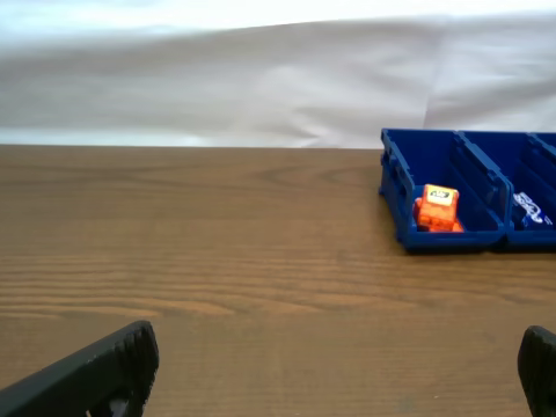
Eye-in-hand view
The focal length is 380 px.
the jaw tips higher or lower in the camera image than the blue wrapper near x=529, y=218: lower
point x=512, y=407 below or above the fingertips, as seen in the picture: below
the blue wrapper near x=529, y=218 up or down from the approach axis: down
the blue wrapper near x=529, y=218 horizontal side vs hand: right
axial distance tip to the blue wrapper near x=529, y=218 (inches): 11.7
